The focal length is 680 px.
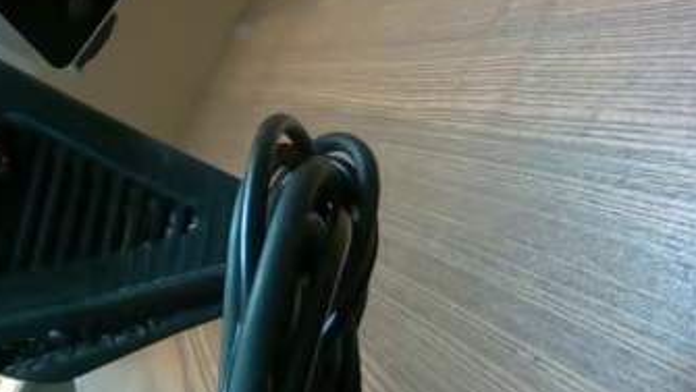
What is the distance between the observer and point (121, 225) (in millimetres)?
130

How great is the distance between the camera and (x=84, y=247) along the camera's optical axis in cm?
12.8

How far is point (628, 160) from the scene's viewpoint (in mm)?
258

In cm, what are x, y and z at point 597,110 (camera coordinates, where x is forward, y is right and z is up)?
(28.2, 9.6, 3.3)

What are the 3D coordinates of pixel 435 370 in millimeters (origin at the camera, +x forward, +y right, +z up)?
(288, 35, -73)

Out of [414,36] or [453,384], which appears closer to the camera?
[453,384]

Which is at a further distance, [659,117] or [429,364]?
[429,364]

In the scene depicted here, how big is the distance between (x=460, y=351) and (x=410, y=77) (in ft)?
0.65

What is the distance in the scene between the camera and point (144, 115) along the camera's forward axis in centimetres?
88.5

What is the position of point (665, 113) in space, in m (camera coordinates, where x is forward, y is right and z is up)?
(0.254, 0.109, 0.029)

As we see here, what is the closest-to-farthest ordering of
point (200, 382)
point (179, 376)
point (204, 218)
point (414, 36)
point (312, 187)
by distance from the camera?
point (312, 187) → point (204, 218) → point (414, 36) → point (200, 382) → point (179, 376)

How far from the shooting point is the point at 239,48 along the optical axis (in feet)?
2.71

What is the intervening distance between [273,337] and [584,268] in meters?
0.19

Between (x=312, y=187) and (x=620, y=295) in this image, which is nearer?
(x=312, y=187)

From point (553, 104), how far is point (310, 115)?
0.26 meters

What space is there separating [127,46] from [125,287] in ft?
2.64

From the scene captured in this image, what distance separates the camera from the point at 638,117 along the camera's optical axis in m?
0.26

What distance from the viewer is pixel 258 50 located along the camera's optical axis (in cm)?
75.9

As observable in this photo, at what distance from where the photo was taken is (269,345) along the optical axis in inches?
3.22

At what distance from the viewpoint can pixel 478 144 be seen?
13.22 inches

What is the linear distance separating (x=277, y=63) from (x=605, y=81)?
0.43m

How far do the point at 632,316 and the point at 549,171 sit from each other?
0.256 feet

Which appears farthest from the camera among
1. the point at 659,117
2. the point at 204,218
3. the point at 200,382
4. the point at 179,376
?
the point at 179,376
